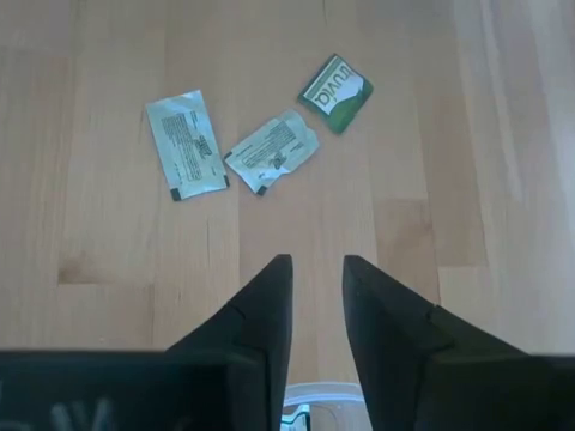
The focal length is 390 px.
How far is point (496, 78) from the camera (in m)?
0.335
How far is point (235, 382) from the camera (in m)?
0.037
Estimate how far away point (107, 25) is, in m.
0.234
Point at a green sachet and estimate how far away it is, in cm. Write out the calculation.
Pixel: (336, 93)
Edges: (315, 76), (357, 112)
Size in pixels = sqrt((357 - 315)^2 + (112 - 76)^2) = 55 px
True size ≈ 3.9 cm
Distance from the camera = focal length * true size / size in pixels = 390 * 3.9 / 55 = 27.7 cm
